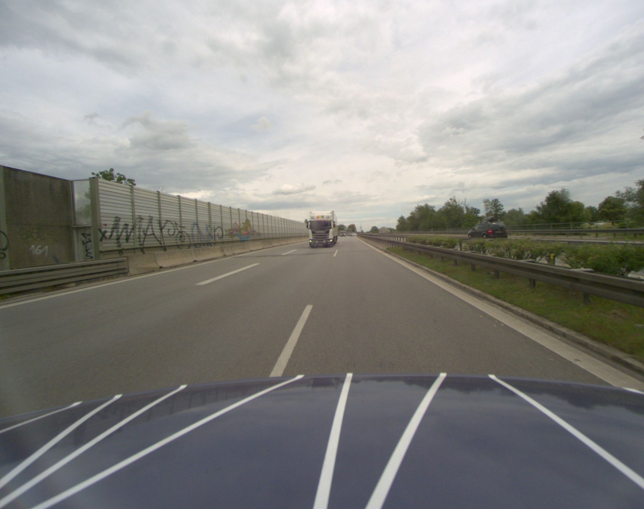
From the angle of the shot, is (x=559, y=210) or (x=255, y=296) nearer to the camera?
(x=255, y=296)

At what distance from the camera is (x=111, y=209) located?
1362 centimetres

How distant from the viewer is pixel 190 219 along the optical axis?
19885mm

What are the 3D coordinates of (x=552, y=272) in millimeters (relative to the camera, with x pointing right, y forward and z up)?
(5581, 6155, -433)

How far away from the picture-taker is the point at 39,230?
38.5 ft

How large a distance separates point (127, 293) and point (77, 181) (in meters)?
7.23

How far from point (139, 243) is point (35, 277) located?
6060mm

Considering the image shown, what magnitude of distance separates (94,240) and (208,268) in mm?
4612

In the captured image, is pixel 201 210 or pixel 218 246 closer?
pixel 201 210

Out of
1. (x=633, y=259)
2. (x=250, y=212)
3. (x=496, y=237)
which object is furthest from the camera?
(x=250, y=212)

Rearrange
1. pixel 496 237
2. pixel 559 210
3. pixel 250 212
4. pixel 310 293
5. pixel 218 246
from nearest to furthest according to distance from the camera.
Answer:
pixel 310 293 → pixel 496 237 → pixel 218 246 → pixel 250 212 → pixel 559 210

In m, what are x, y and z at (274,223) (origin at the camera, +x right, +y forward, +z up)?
(-6.69, 41.09, 4.61)

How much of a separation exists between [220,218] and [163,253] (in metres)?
7.85

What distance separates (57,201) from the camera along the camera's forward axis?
12.4m

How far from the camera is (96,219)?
1279cm

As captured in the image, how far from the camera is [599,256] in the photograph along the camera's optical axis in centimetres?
451

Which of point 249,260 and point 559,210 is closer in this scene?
point 249,260

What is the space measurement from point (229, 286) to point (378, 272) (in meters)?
5.46

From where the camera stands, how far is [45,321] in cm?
665

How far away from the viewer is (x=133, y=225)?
14.8 m

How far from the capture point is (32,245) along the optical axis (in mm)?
11448

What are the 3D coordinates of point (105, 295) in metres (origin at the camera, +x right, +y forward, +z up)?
(-6.52, 9.33, -1.20)

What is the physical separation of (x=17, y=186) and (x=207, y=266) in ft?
25.4
